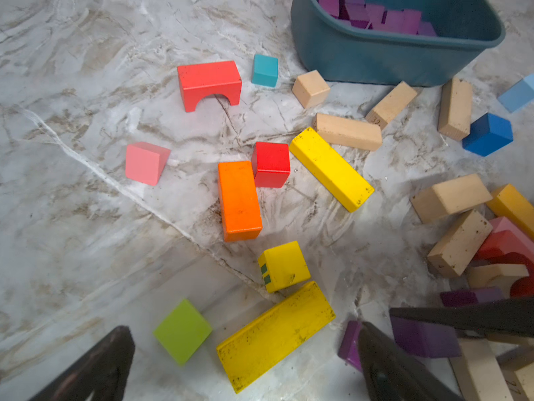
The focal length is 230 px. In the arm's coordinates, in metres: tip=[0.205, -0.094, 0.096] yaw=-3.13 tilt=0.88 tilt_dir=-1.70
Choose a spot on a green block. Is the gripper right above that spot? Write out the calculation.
Green block: at (183, 331)
Where the gripper would land: (227, 323)
Offset right in the picture ≈ -0.031 m
Offset up in the picture ≈ -0.004 m
Picture right, in the arm's axes = (cos(yaw), sin(yaw)) = (cos(-3.13), sin(-3.13)) = (-1.000, -0.012)
Picture up, in the arm's axes = (-sin(yaw), cos(yaw)) = (0.012, -1.000)
Move = offset right · picture right + offset up · picture up = -0.031 · (-1.000, -0.012) + (-0.004) · (0.012, -1.000) = (0.031, 0.004) m
Target = tip + move = (0.205, -0.094) + (0.031, 0.004) = (0.236, -0.090) m
Length of the move = √(0.031² + 0.004²) = 0.031 m
Lined up (within 0.02 m)? 0.031 ≥ 0.02, so no
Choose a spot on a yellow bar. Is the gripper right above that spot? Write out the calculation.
Yellow bar: at (275, 335)
Where the gripper would land: (227, 323)
Offset right in the picture ≈ 0.033 m
Offset up in the picture ≈ -0.006 m
Picture right, in the arm's axes = (cos(yaw), sin(yaw)) = (cos(-3.13), sin(-3.13)) = (-1.000, -0.012)
Picture up, in the arm's axes = (-sin(yaw), cos(yaw)) = (0.012, -1.000)
Move = offset right · picture right + offset up · picture up = 0.033 · (-1.000, -0.012) + (-0.006) · (0.012, -1.000) = (-0.033, 0.006) m
Target = tip + move = (0.205, -0.094) + (-0.033, 0.006) = (0.172, -0.088) m
Length of the move = √((-0.033)² + 0.006²) = 0.034 m
Lined up (within 0.02 m)? 0.034 ≥ 0.02, so no
